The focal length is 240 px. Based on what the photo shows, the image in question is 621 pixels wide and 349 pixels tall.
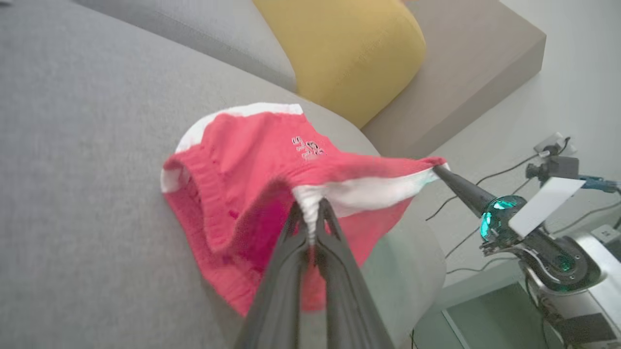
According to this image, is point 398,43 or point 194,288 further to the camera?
point 398,43

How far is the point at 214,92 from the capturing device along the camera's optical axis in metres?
0.296

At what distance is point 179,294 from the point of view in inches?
5.85

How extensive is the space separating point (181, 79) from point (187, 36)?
1.016 feet

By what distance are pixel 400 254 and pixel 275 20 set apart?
36.95 inches

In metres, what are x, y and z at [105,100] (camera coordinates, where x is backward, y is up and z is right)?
(-0.187, 0.070, -0.168)

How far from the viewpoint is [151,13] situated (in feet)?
1.422

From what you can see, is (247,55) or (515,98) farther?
(515,98)

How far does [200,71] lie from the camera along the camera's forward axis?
12.21 inches

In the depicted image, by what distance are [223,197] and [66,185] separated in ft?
0.302

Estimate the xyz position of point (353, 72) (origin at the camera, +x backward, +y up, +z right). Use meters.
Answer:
(-0.711, 0.338, 0.131)

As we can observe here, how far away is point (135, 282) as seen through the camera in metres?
0.136

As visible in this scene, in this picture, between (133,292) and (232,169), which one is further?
(232,169)

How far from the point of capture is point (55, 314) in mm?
107

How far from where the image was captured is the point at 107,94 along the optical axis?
0.628 ft

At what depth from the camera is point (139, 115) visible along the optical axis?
0.656ft

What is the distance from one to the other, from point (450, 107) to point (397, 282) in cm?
70.3
